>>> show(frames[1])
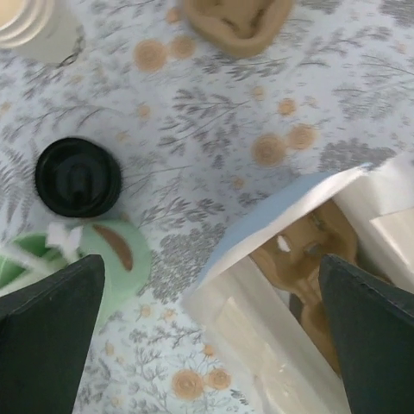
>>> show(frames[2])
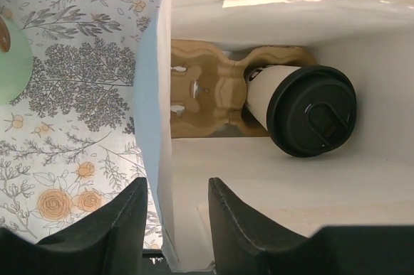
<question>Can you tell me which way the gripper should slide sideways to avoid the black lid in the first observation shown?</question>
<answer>right</answer>
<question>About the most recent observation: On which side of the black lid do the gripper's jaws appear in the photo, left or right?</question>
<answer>left</answer>
